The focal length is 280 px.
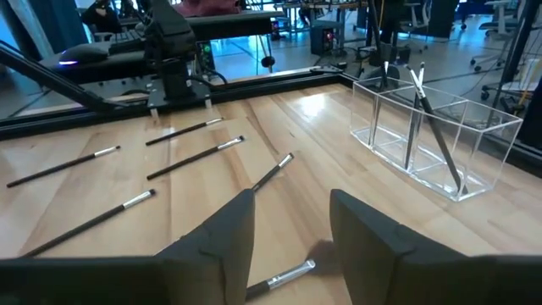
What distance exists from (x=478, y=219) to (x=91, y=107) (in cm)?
60.6

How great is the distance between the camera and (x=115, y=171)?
36.8 centimetres

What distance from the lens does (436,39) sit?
454.4cm

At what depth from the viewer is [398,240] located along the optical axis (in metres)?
0.067

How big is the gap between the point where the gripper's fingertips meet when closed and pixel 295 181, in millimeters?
213

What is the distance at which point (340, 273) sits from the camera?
213mm

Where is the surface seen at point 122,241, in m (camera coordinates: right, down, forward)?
(-0.138, 0.083, 0.258)

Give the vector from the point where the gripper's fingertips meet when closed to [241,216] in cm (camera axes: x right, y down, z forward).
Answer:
(-1.8, -0.1, -3.1)

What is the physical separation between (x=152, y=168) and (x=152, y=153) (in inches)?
1.65

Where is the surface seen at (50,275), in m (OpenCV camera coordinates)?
(-0.028, 0.015, 0.034)

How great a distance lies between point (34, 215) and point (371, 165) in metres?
0.391

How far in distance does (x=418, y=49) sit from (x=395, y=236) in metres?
4.979

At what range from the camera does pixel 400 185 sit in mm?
301

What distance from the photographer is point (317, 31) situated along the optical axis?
418.1 centimetres

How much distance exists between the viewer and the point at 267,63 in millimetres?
1216

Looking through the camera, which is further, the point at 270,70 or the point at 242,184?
the point at 270,70

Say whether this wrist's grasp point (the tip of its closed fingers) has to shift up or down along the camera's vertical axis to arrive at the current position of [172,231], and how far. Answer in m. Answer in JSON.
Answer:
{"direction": "down", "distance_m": 0.057}

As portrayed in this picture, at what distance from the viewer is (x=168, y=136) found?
1.467ft

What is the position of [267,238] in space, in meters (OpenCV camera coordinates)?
(-0.001, 0.077, 0.249)

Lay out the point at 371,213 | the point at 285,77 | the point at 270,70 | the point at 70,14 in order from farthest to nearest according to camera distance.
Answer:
the point at 70,14, the point at 270,70, the point at 285,77, the point at 371,213

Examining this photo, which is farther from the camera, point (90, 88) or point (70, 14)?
point (70, 14)

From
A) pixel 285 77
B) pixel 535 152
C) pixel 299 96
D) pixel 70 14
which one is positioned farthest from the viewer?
pixel 70 14

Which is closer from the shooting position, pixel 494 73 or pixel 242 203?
pixel 242 203

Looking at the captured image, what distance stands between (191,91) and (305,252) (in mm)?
443

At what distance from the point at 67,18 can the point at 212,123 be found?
4972 mm

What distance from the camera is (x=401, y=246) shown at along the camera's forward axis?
2.50 inches

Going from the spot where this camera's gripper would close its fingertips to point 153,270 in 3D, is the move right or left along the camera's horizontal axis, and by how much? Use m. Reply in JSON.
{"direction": "left", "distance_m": 0.025}
